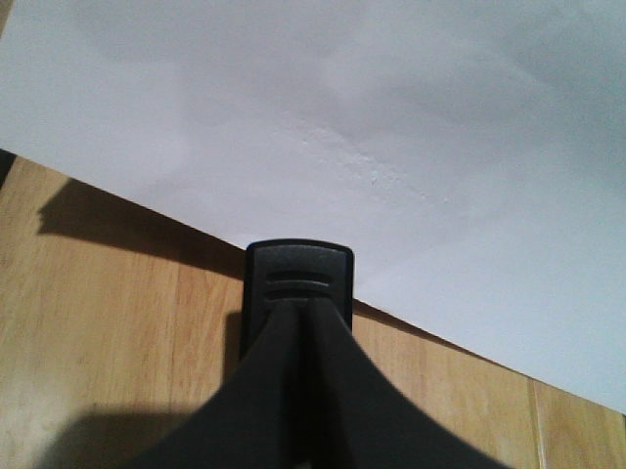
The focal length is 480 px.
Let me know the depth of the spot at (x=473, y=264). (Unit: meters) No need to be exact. approx. 0.22 meters
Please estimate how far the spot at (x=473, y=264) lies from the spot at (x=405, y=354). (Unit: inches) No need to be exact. approx. 2 inches
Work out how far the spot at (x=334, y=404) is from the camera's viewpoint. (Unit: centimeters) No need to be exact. approx. 7 centimeters
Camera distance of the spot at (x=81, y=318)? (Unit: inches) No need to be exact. approx. 8 inches
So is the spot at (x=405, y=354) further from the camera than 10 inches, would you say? no
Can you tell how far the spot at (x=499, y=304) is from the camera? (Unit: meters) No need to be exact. approx. 0.22 meters
